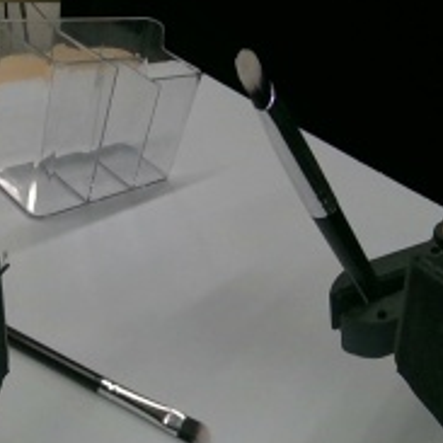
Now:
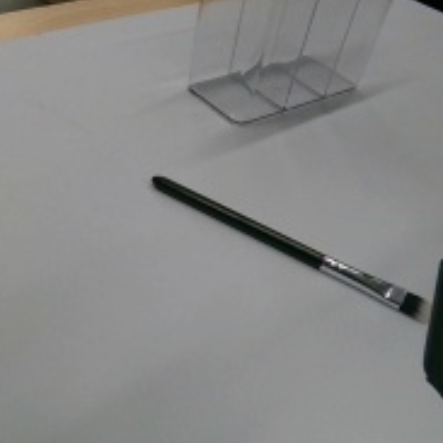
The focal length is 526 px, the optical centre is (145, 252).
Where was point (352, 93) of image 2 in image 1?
[162, 184]
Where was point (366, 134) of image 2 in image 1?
[171, 229]
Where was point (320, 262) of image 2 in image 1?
[98, 385]
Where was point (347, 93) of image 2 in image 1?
[157, 184]
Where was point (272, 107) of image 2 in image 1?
[76, 199]
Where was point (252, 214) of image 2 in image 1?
[34, 326]
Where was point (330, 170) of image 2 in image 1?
[128, 271]
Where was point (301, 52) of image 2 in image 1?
[100, 147]
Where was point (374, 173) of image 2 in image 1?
[173, 273]
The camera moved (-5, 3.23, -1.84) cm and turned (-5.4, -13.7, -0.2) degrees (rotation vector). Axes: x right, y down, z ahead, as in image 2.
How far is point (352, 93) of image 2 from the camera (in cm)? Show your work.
In image 1: (162, 184)
Lens distortion: small
With the camera's turn undone = (162, 184) rotated by (5.4, 13.7, 0.2) degrees = (293, 129)
Shift in x = 293 - 352 = -59 px
Pixels from centre = 293 - 145 = 148 px
Depth = (focal length × move right - pixels from centre × move ahead) / shift = (526 × (-5) - 148 × (-1.84)) / (-59) = (-2630 - (-272.32)) / (-59) = -2357.68 / (-59) = 40.0 cm
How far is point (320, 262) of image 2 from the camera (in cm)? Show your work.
In image 1: (98, 385)
Lens distortion: small
With the camera's turn undone = (98, 385) rotated by (5.4, 13.7, 0.2) degrees = (224, 334)
Shift in x = 224 - 320 = -96 px
Pixels from centre = 224 - 145 = 79 px
Depth = (focal length × move right - pixels from centre × move ahead) / shift = (526 × (-5) - 79 × (-1.84)) / (-96) = (-2630 - (-145.36)) / (-96) = -2484.64 / (-96) = 25.9 cm
